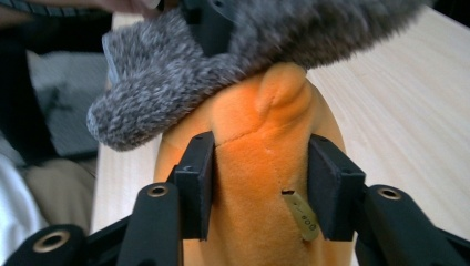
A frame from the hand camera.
**Reading the photo row by row from the bottom, which of the small tag seen at (x=300, y=217) or the orange plush toy seen at (x=259, y=116) would you reach first?**
The small tag.

**With a dark bar growing down from the image's top, would the orange plush toy seen at (x=259, y=116) stay uncovered longer than the small tag seen at (x=300, y=217)?**
No.

